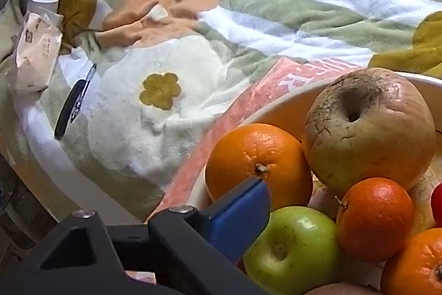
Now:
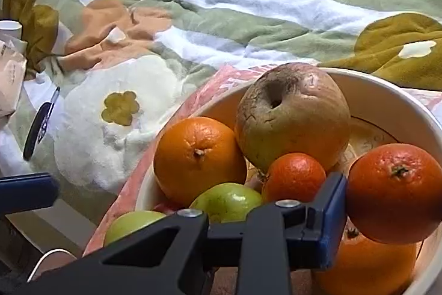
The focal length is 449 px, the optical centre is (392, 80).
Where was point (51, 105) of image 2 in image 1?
[86, 83]
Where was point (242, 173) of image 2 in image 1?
[307, 190]
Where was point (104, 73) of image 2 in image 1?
[145, 52]
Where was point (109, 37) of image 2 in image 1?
[151, 14]
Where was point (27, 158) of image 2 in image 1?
[58, 136]
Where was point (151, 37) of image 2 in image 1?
[195, 16]
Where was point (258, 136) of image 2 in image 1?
[333, 155]
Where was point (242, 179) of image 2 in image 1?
[307, 197]
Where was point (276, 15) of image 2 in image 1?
[329, 0]
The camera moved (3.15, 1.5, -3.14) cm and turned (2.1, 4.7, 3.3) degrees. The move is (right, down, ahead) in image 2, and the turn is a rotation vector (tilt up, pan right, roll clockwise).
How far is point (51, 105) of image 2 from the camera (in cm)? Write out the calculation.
Match in image 1: (86, 83)
Lens distortion: too large to triangulate
Depth ≈ 63.4 cm
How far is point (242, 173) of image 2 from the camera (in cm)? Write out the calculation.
Match in image 1: (307, 190)
Lens distortion: too large to triangulate
Depth ≈ 26.0 cm
